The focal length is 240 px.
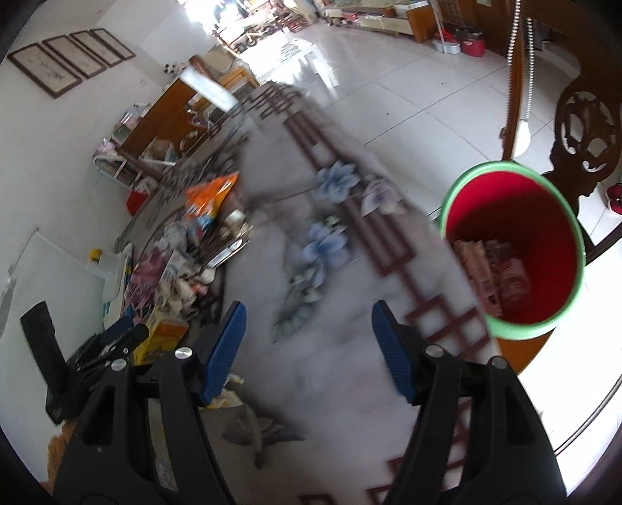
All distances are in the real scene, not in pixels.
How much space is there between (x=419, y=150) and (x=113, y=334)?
1.36m

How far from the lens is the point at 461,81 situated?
43.49 inches

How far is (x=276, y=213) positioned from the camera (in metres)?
0.33

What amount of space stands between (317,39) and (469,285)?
12.317 feet

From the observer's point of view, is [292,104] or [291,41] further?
[291,41]

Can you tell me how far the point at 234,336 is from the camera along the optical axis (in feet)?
0.33

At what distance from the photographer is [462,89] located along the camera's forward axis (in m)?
1.08

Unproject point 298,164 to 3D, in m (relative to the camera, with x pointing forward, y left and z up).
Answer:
(0.346, 0.016, 0.119)

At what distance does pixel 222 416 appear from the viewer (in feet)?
0.80

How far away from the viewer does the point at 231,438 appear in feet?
0.74

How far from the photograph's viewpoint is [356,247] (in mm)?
249

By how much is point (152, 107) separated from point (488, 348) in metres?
0.91

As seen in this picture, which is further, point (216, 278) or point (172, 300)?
point (216, 278)

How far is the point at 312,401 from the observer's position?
205 mm

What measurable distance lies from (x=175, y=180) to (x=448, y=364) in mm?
718

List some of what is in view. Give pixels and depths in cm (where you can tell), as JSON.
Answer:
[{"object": "flowered tablecloth", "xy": [323, 240], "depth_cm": 27.4}, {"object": "carved wooden chair", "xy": [583, 127]}]

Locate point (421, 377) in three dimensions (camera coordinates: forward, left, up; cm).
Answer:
(6.7, -3.9, -4.6)

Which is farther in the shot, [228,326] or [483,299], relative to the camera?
[483,299]
